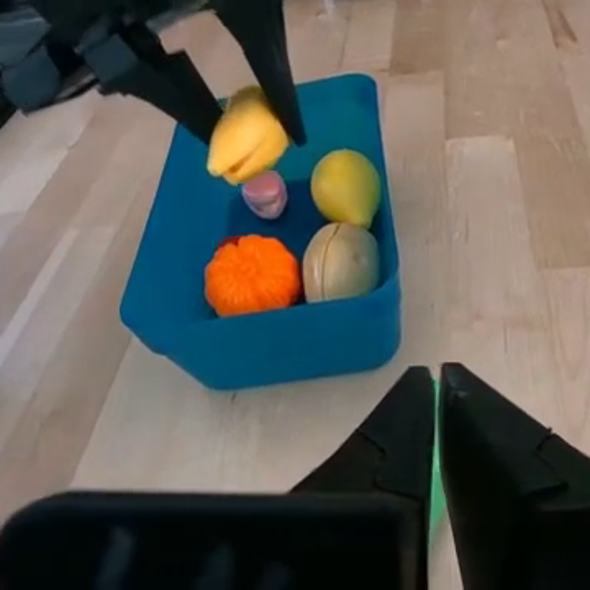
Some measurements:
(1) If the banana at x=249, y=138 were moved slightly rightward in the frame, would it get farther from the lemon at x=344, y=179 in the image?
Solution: no
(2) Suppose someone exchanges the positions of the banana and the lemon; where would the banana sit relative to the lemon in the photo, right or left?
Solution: right
